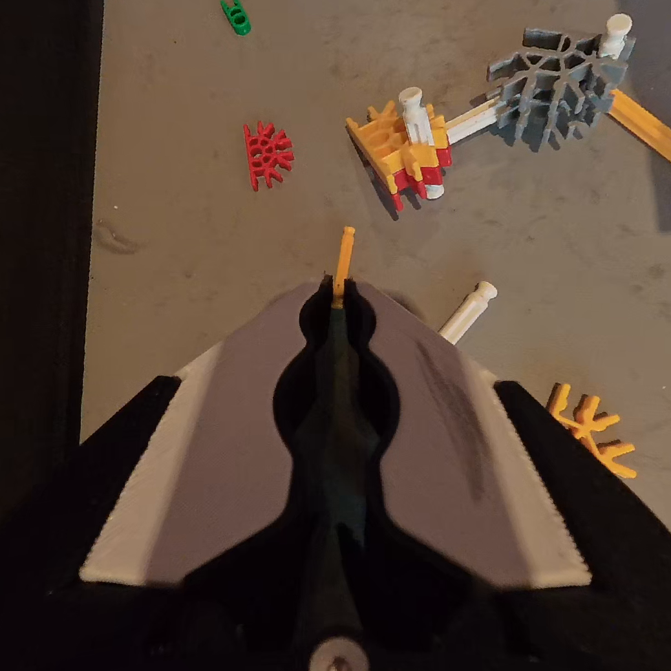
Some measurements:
- Am I right that the spot at pixel (468, 472) is closer to the camera than the spot at pixel (633, 9), or not?
A. Yes
B. No
- A
- Any idea how far the spot at pixel (25, 109) is from the spot at pixel (468, 472)?
A. 0.10 metres
B. 0.06 metres
C. 0.17 metres
D. 0.27 metres
- C
- Which has more distance from the camera: the spot at pixel (404, 370) or the spot at pixel (25, 109)?
A. the spot at pixel (25, 109)
B. the spot at pixel (404, 370)
- A
- checking depth order, the spot at pixel (172, 404) or the spot at pixel (38, 147) nearer the camera?
A. the spot at pixel (38, 147)
B. the spot at pixel (172, 404)
- B
- What's the z-distance of the spot at pixel (547, 312) from the camera?
A. 0.07 metres
B. 0.15 metres
- B
